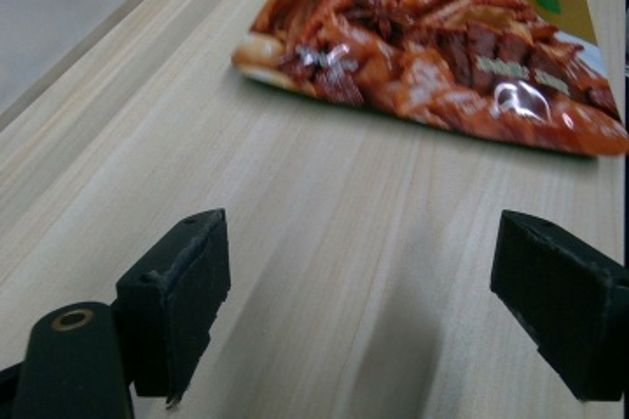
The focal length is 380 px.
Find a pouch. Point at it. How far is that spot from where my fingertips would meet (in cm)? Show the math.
Where the fingertips would meet: at (361, 234), depth ≈ 11.4 cm
Pouch: at (446, 70), depth ≈ 15.7 cm
Ahead = object depth - fingertip depth = 15.7 - 11.4 = 4.3 cm
Right of the fingertips ≈ 3.9 cm
Down from the fingertips ≈ -6.5 cm
Distance = √(ahead² + right² + down²) = √(4.3² + 3.9² + (-6.5)²) = 8.7 cm
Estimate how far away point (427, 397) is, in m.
0.112
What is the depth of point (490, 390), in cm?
11.4
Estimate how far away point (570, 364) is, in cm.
7.3
